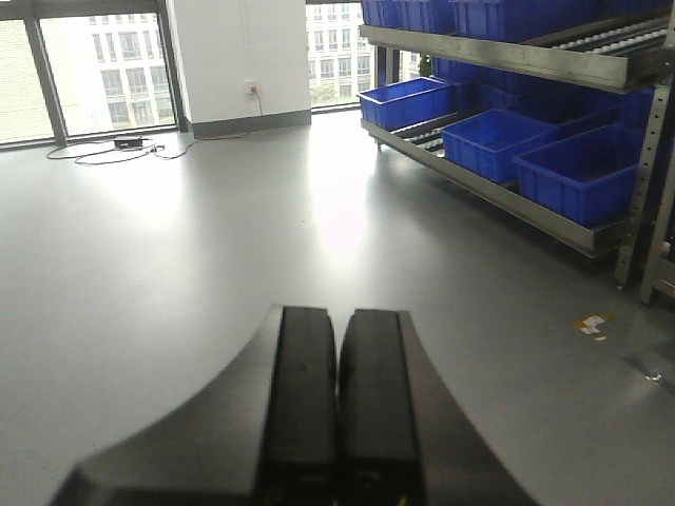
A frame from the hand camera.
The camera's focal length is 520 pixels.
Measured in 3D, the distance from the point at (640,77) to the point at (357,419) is 1.7 m.
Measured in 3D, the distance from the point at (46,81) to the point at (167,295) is 2.8 m.
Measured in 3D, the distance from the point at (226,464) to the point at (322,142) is 3.6 m.
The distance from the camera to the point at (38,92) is 3.9 m.
